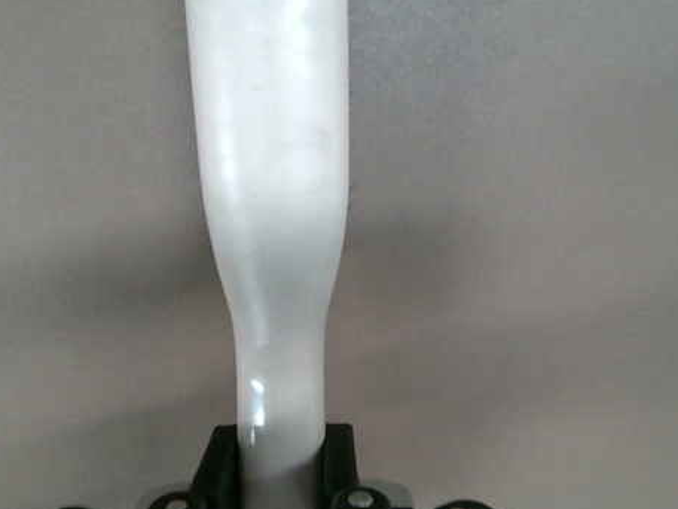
If you measured straight from the spot at pixel (180,460) to the spot at pixel (660,264) with a ruler, what would you get?
=> Approximately 0.180 metres.
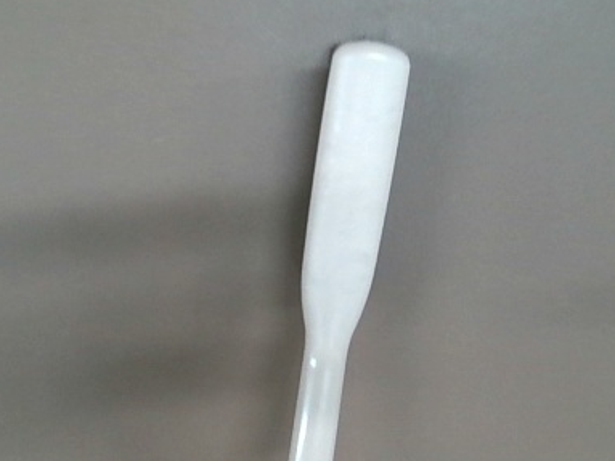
If you measured straight from the spot at pixel (268,458) to the spot at pixel (10,294) with a ruler, what would you get?
=> Approximately 0.195 metres.
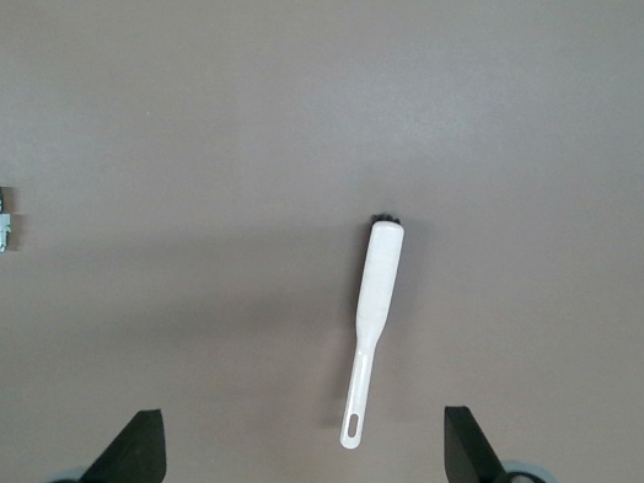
If you measured straight from the spot at pixel (334,406) to the spot at pixel (311,380) with a ruler, what would you get?
=> Approximately 0.050 metres.
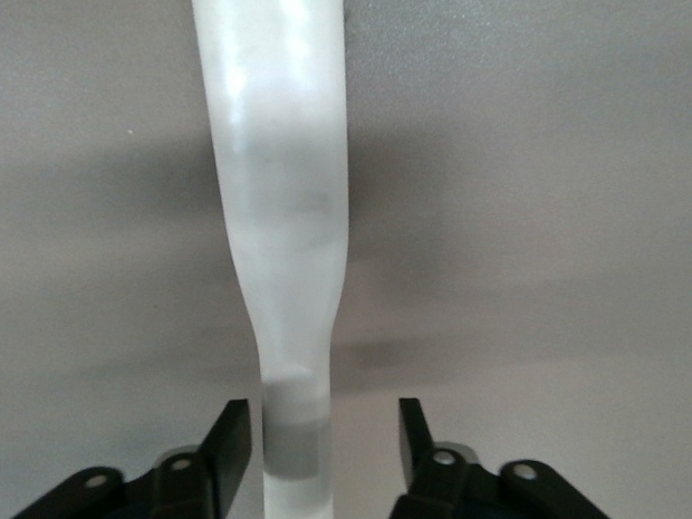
If you measured straight from the spot at pixel (141,113) to the spot at pixel (526,166) with a ruler, what would you get?
=> Approximately 0.149 metres.
